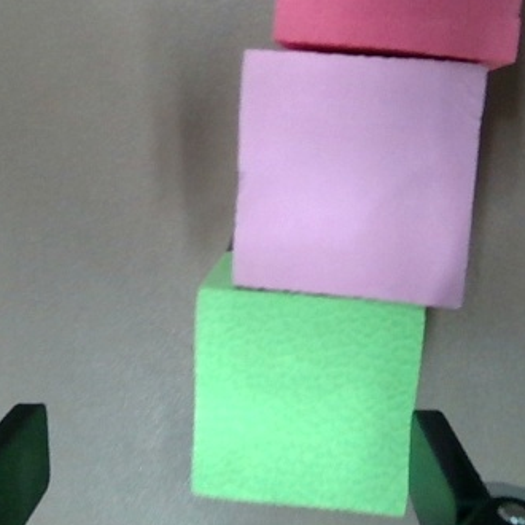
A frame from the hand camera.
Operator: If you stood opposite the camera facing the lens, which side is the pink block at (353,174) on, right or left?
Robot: left
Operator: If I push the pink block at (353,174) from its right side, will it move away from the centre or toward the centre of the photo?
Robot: toward the centre
